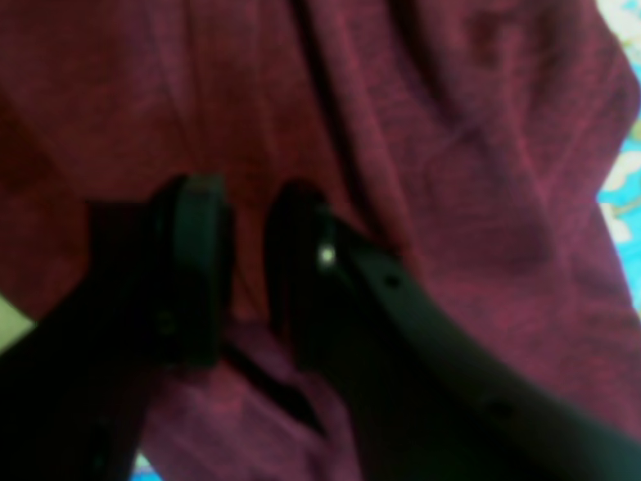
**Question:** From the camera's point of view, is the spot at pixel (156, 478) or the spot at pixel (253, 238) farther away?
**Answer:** the spot at pixel (156, 478)

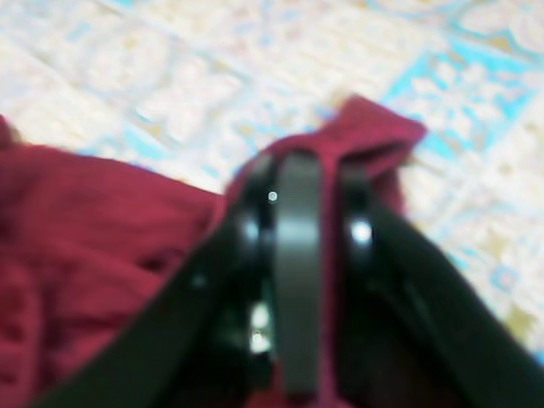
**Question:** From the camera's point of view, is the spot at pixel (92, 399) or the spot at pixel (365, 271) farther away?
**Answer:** the spot at pixel (365, 271)

